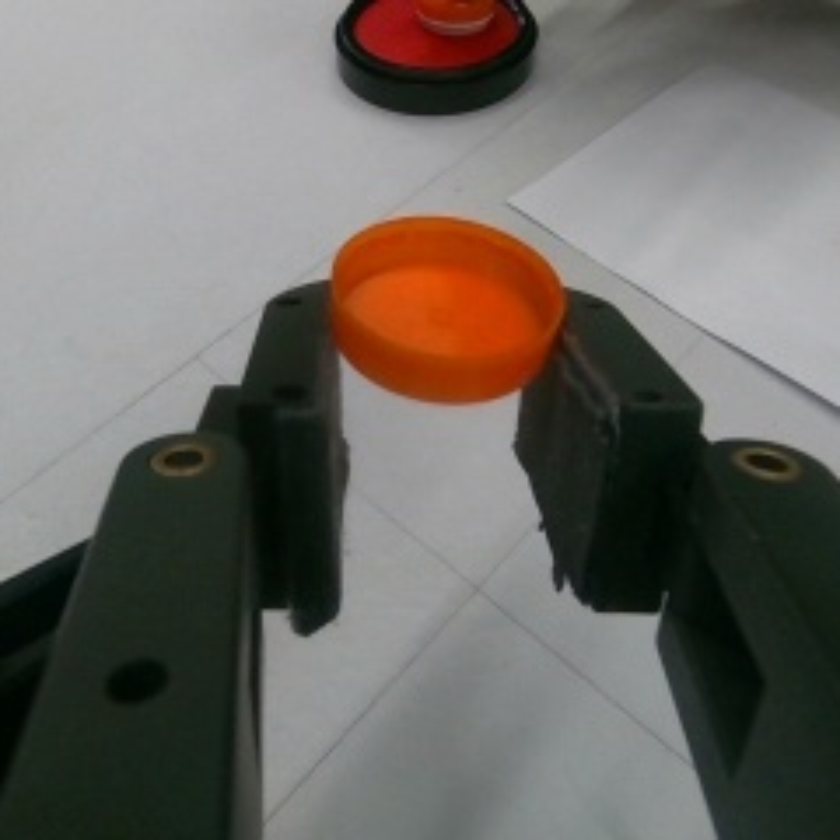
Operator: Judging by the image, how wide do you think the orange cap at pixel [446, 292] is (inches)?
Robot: 1.3 in
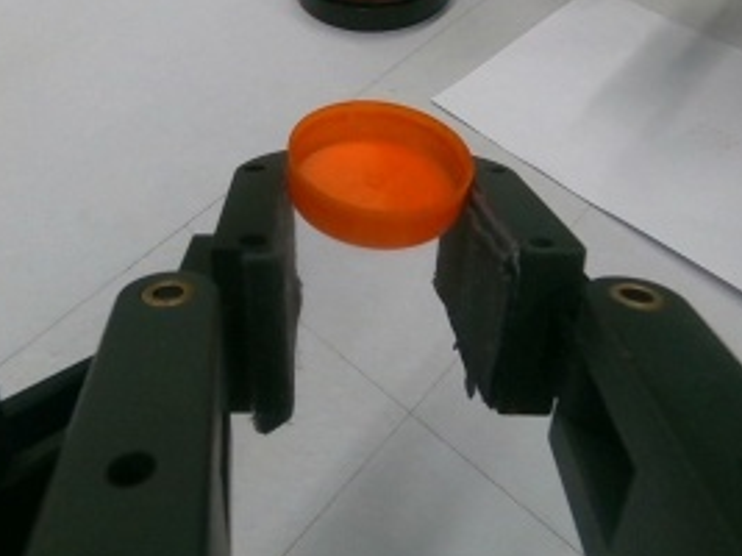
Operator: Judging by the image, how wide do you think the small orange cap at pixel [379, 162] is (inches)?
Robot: 1.3 in
